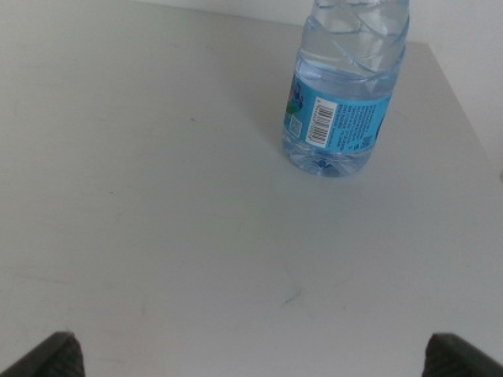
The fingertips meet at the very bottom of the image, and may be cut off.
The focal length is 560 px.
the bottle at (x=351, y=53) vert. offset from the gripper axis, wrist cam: Up by 49 mm
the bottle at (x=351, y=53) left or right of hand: Right
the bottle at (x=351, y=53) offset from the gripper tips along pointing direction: 248 mm
